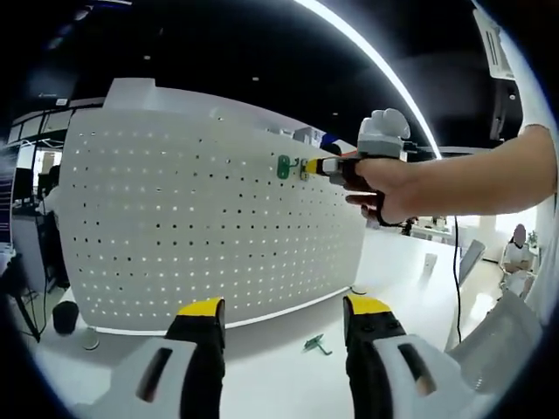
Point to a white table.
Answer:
(279, 375)

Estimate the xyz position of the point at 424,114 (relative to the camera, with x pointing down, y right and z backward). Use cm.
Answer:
(-181.3, 260.6, -227.1)

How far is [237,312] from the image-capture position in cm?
31.4

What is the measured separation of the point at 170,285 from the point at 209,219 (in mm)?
126

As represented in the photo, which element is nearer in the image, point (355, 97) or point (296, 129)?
point (355, 97)

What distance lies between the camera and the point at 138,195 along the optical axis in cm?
19.9

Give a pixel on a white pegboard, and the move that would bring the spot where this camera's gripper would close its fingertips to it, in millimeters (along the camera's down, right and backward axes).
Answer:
(210, 226), offset (-30, -107, -145)

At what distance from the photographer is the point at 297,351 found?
26.0 cm

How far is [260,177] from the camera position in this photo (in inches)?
12.02

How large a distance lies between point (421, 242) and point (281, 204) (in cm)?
168.8

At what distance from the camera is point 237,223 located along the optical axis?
293 mm

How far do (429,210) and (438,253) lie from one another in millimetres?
1281

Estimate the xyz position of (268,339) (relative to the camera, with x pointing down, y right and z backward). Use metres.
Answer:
(0.236, -0.026, -0.289)

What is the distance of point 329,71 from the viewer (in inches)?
75.69

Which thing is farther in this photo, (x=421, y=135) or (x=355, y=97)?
(x=421, y=135)

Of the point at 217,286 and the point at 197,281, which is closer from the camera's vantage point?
the point at 197,281

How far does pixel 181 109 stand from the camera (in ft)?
6.850

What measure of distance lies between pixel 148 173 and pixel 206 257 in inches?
6.18

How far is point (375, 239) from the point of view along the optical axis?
1371 mm
